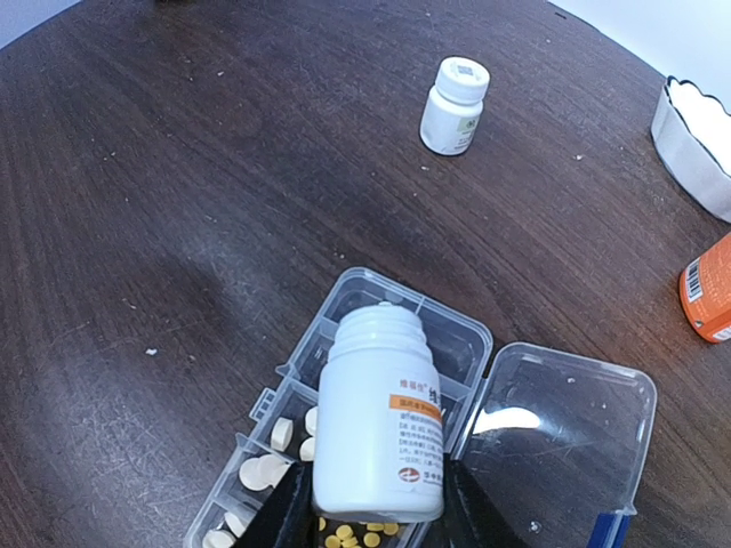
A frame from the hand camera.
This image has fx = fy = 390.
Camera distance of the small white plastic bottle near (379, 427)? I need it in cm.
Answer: Roughly 7.9 centimetres.
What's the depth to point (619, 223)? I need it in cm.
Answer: About 20.1 centimetres from the camera.
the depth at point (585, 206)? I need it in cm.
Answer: It's roughly 20.4 centimetres from the lens.
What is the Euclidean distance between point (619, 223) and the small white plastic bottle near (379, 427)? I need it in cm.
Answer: ~20.3 centimetres
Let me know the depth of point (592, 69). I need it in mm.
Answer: I'd estimate 297 millimetres.
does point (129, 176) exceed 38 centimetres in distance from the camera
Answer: no
